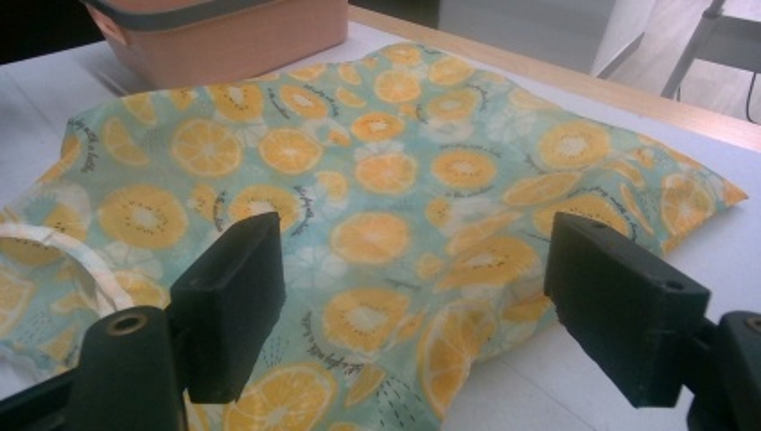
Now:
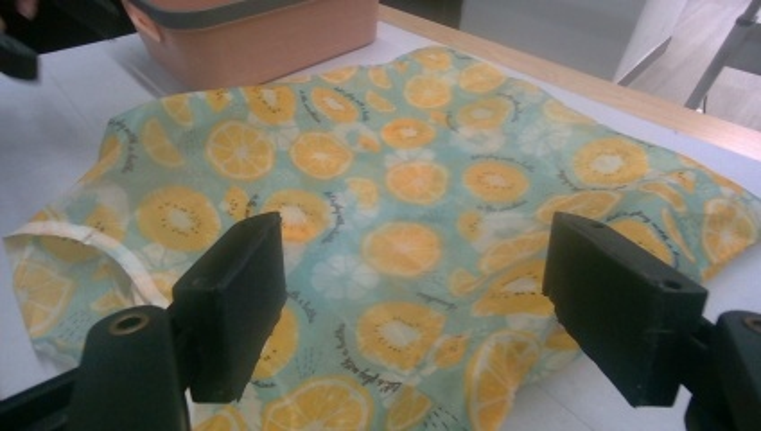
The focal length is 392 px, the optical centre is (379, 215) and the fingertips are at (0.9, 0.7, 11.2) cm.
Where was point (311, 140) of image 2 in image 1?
[280, 137]
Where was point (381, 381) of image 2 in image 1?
[345, 364]
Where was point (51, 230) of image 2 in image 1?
[8, 232]
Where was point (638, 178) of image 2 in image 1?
[600, 158]
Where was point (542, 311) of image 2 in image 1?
[497, 281]
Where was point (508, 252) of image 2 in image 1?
[475, 234]
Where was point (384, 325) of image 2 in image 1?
[351, 311]
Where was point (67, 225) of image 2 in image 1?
[25, 226]
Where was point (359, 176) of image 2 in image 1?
[329, 170]
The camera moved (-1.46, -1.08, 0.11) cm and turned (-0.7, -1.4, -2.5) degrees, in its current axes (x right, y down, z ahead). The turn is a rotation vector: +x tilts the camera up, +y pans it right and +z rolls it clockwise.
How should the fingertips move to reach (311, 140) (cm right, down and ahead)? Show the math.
Same point in image 1: (280, 137)
Lens distortion: small
Without the rotation = (280, 137) rotated by (0.7, 1.4, 2.5) degrees = (293, 128)
Disparity in x = 293 - 311 = -18 px
Pixels from centre = 293 - 379 = -86 px
Depth = (focal length · move right - pixels from centre · move ahead) / disparity = (392 · (-1.46) - (-86) · 0.11) / (-18) = (-572.32 - (-9.46)) / (-18) = -562.86 / (-18) = 31.3 cm
Right of the camera = (x - centre x) · depth / focal length = (311 - 379) · 31.3 / 392 = -5.4 cm
Down from the camera = (y - centre y) · depth / focal length = (140 - 215) · 31.3 / 392 = -6.0 cm
From the fingertips = (right, down, depth) - fingertips = (-5.4, -6.0, 31.3) - (0.9, 0.7, 11.2) = (-6.3, -6.7, 20.1) cm
If I closed now, would that point be between the fingertips? no
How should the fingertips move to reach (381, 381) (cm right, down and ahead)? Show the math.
Same point in image 1: (345, 364)
Lens distortion: small
Without the rotation = (345, 364) rotated by (0.7, 1.4, 2.5) degrees = (348, 357)
Disparity in x = 348 - 381 = -33 px
Pixels from centre = 348 - 379 = -31 px
Depth = (focal length · move right - pixels from centre · move ahead) / disparity = (392 · (-1.46) - (-31) · 0.11) / (-33) = (-572.32 - (-3.41)) / (-33) = -568.91 / (-33) = 17.2 cm
Right of the camera = (x - centre x) · depth / focal length = (381 - 379) · 17.2 / 392 = 0.1 cm
Down from the camera = (y - centre y) · depth / focal length = (381 - 215) · 17.2 / 392 = 7.3 cm
From the fingertips = (right, down, depth) - fingertips = (0.1, 7.3, 17.2) - (0.9, 0.7, 11.2) = (-0.8, 6.6, 6.0) cm
If I closed now, would that point be between the fingertips? no
